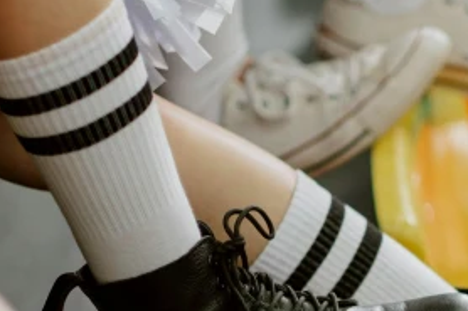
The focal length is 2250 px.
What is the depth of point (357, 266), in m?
1.457
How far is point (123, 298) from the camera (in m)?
1.297
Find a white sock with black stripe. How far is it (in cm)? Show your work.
Location: (101, 147)
Edge pixels: (58, 42), (152, 271)
Apparent size = sqrt((152 - 58)^2 + (271 - 42)^2) = 248 px
Actual size: about 13.7 cm
Depth = focal length * actual size / apparent size = 2250 * 13.7 / 248 = 124.3 cm
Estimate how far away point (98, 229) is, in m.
1.270
